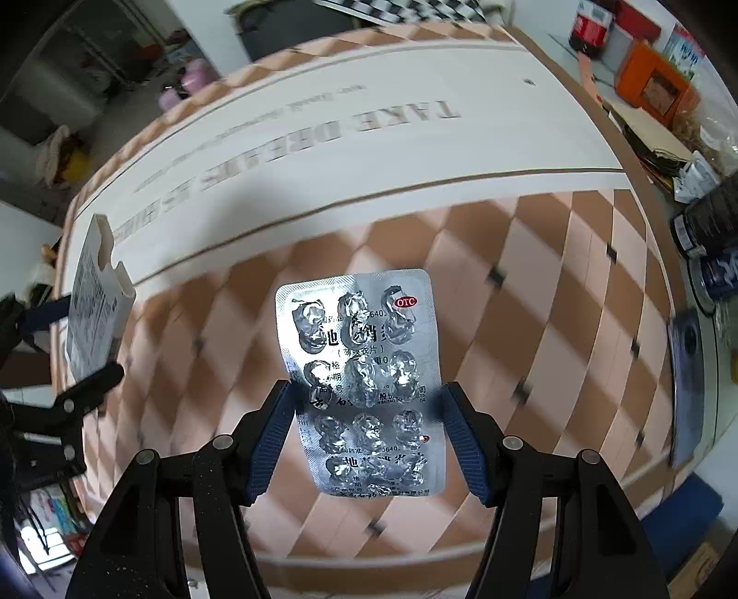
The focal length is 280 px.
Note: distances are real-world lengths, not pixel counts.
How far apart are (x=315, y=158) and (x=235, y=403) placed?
0.821 feet

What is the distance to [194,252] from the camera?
0.261m

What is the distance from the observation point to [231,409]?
22.5cm

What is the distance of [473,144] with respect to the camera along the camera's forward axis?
0.237 meters

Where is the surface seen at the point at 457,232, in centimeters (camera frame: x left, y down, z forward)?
(-7.6, -6.8, 22.4)

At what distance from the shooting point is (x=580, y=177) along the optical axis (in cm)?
21.6

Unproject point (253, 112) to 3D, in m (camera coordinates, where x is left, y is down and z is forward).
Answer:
(0.154, -0.274, 0.293)

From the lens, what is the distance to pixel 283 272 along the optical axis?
0.239 meters

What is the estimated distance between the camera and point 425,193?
23.4cm

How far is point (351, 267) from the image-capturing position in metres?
0.231

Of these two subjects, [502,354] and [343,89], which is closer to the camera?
[502,354]

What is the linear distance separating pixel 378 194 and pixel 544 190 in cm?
16.5

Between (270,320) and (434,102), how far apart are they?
297 mm

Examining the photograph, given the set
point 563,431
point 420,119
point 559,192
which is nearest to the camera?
point 563,431

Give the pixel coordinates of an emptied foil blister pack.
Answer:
(362, 382)

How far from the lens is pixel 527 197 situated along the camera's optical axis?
221 millimetres

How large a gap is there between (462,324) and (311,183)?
0.190m

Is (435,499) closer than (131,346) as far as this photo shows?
Yes
